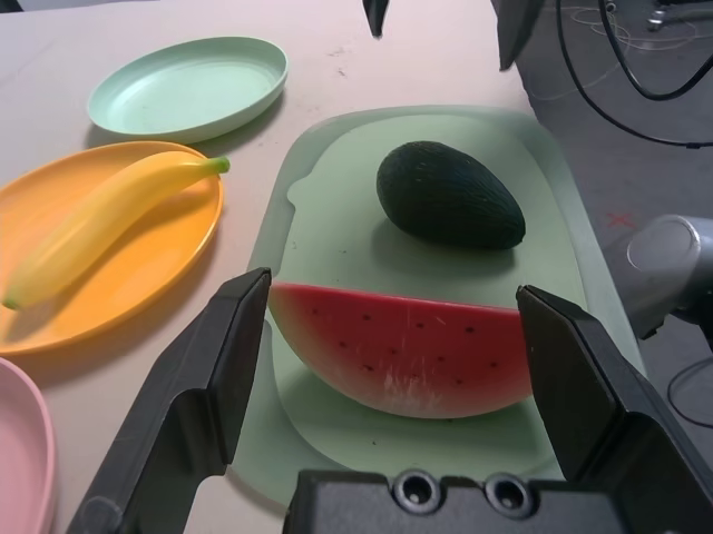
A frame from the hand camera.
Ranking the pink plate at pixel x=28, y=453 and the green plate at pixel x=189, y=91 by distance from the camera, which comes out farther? the green plate
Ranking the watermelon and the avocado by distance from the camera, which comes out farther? the avocado
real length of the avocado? roughly 8.7 cm
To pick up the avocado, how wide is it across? roughly 4.9 cm
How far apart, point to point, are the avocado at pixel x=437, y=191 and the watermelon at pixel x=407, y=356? roughly 9.7 cm
